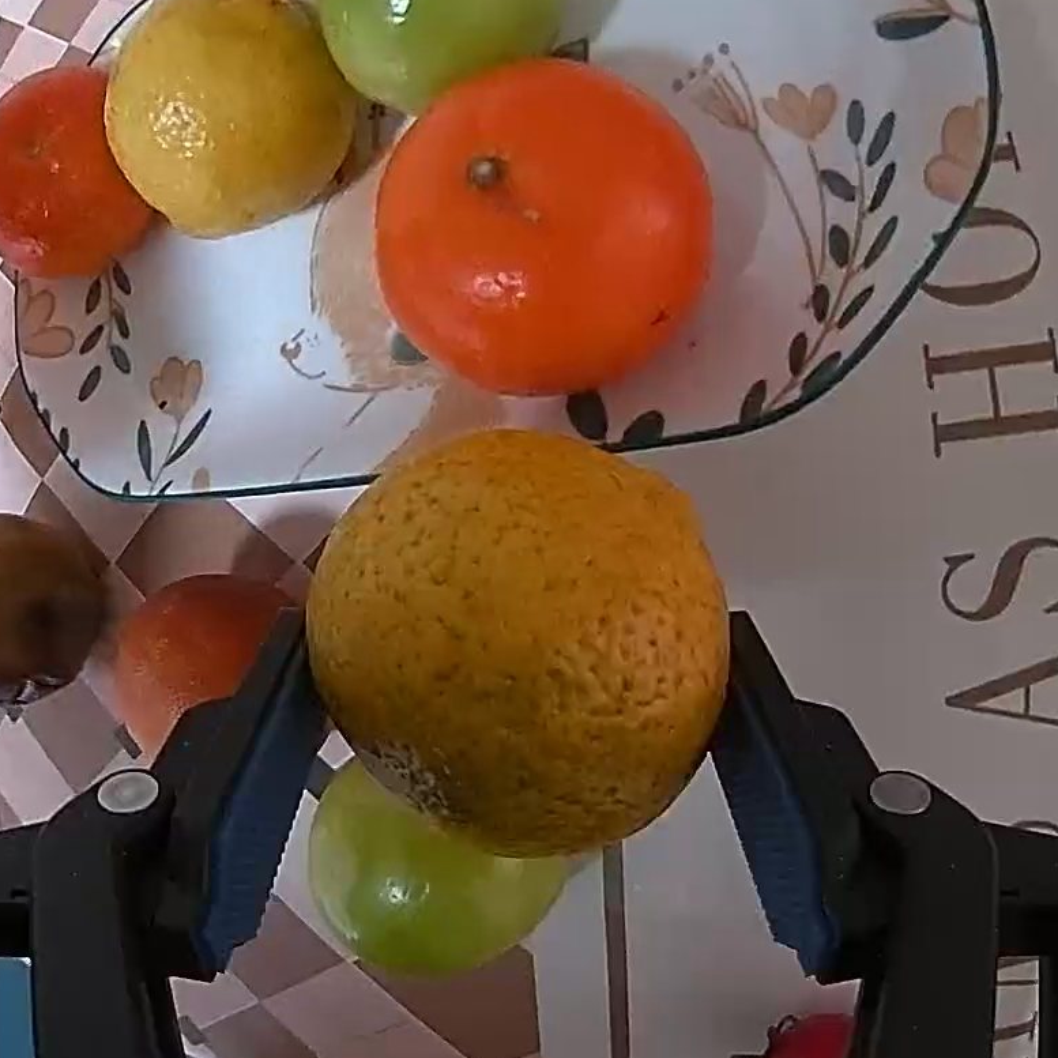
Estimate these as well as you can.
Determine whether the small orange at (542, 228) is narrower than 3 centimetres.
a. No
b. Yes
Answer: a. No
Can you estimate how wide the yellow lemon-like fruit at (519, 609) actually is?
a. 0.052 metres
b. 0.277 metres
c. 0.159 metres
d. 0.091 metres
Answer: a. 0.052 metres
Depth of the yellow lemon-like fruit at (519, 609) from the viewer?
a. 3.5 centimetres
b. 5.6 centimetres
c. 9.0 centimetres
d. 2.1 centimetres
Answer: c. 9.0 centimetres
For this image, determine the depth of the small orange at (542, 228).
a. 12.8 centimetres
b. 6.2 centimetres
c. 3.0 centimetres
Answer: a. 12.8 centimetres
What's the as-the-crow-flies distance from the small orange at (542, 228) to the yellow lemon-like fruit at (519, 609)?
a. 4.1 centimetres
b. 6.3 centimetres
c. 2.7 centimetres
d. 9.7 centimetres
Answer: b. 6.3 centimetres
